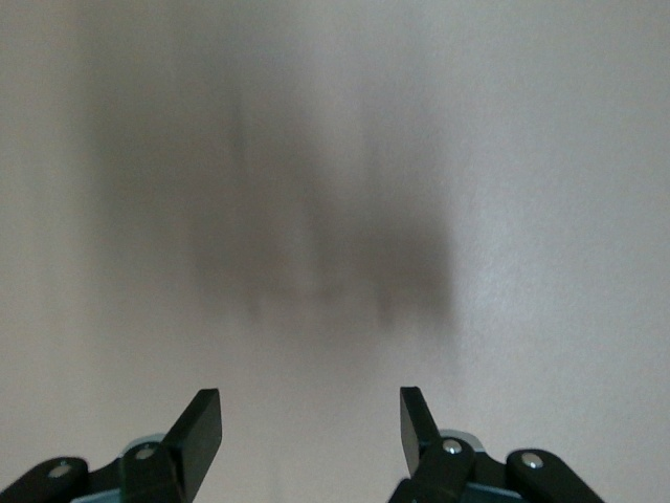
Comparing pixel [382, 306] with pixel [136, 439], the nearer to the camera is pixel [382, 306].
